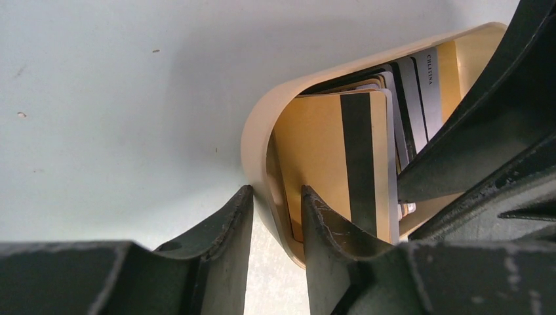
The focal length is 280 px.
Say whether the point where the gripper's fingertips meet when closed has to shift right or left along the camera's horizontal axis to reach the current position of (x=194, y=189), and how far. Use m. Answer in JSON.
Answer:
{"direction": "left", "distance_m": 0.045}

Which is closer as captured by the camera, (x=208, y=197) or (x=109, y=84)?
(x=109, y=84)

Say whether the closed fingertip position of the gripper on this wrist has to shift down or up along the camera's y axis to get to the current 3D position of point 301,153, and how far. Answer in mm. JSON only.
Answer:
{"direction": "up", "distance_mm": 20}

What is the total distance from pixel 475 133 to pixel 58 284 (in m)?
0.147

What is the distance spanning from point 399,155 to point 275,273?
0.356 ft

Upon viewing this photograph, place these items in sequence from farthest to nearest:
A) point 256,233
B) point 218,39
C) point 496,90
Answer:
point 256,233 → point 218,39 → point 496,90

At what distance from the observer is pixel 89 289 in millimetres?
30

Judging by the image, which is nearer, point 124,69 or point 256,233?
point 124,69

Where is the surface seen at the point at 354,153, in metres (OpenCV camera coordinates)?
(0.038, -0.003, 0.141)

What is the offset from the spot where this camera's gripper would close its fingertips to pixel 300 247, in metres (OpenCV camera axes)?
(0.013, 0.031, 0.006)

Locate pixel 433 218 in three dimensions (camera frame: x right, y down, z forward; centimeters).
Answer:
(6.1, 2.4, 11.1)

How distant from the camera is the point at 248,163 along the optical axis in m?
0.150

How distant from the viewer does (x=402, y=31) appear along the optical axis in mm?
190

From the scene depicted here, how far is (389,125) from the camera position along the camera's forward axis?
134 millimetres

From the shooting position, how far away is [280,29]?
15.6cm

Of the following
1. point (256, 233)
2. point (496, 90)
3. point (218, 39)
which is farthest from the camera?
point (256, 233)

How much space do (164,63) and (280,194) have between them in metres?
0.089

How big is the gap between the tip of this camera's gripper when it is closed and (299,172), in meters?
0.017

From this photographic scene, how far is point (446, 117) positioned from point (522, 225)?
115 mm

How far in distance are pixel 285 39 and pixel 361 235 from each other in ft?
0.392

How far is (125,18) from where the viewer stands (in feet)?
0.412

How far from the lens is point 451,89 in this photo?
19.6 cm

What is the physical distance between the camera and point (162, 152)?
14.3 cm

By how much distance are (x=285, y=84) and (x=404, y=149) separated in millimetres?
84

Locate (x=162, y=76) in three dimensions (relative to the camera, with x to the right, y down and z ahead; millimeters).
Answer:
(-57, -40, 136)

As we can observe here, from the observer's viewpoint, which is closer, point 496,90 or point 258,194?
point 496,90

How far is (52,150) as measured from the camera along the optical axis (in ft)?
0.405
